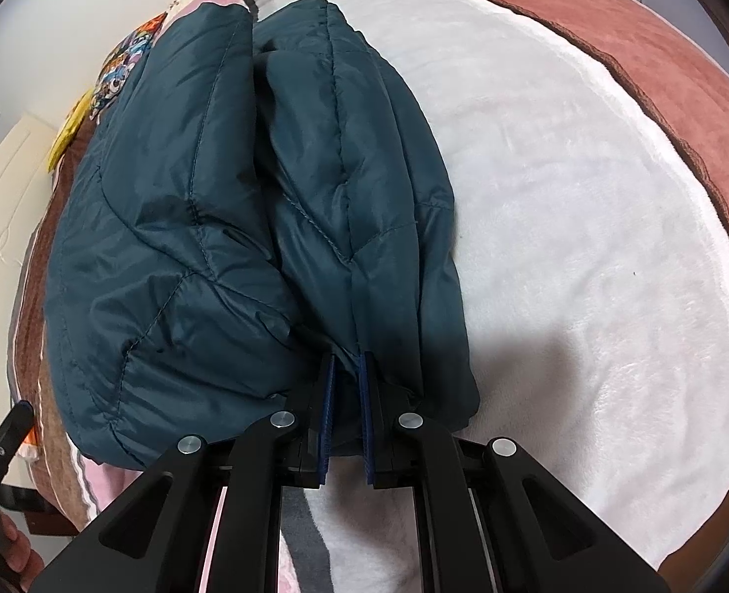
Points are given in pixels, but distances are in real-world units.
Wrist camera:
Q1. Give me the direct distance from the spot at (602, 377) to the spot at (557, 202).
A1. 86 millimetres

Q2. Give me the direct distance from the spot at (602, 306) to the spot at (545, 417).
A2. 56 millimetres

Q3. Give me the direct distance from the spot at (477, 350) to the spot at (470, 234).
A3. 55 millimetres

Q4. Along the viewing direction, how far away is the spot at (477, 350)?
A4. 125 millimetres

Q5. How much distance separates the camera from the spot at (602, 306)?
A5. 106 millimetres

Q6. Ranking the spot at (602, 377) and the spot at (470, 234) by distance from the camera, which comes out farther?
A6. The spot at (470, 234)

Q7. Looking at this photo, what's the depth of the spot at (557, 202)?
A7. 124 millimetres

Q8. Need depth of the spot at (405, 548) from the camera.
A8. 109 millimetres

